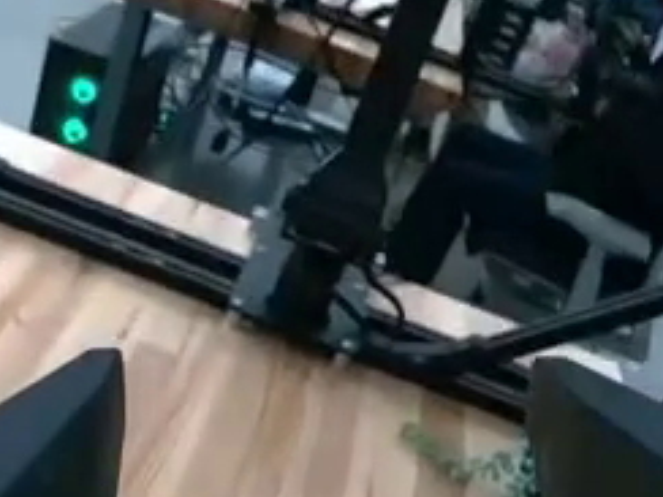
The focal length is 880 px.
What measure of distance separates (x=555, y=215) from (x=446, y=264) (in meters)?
0.290

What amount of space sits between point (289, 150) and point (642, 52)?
1.409 metres

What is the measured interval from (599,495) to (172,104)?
9.015ft

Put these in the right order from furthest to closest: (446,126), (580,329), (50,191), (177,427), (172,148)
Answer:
(172,148)
(446,126)
(50,191)
(580,329)
(177,427)

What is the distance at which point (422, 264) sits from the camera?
2.148 metres

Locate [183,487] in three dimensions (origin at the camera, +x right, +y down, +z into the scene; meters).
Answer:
(-0.107, 0.171, 0.623)

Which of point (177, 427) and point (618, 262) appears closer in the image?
point (177, 427)

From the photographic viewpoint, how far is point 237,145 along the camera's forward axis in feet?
9.599

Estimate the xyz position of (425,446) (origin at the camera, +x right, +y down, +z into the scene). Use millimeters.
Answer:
(78, 168, 758)

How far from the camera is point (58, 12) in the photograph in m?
3.684

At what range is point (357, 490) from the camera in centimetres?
68.7

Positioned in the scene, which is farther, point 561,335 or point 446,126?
point 446,126

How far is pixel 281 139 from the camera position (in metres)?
2.969

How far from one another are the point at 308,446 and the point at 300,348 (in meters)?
0.129

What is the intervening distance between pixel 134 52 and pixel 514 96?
2.791ft

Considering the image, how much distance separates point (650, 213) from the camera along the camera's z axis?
1.992m

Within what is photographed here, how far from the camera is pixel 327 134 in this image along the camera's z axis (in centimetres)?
298.6

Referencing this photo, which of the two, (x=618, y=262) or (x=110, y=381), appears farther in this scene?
(x=618, y=262)

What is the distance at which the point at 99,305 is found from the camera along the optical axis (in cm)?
76.3

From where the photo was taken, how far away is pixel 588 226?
78.20 inches

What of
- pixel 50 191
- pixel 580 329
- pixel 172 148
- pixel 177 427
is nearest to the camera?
pixel 177 427

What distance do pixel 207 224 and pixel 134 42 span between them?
118.1cm

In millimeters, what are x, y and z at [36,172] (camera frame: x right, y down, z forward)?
(-305, -79, 886)
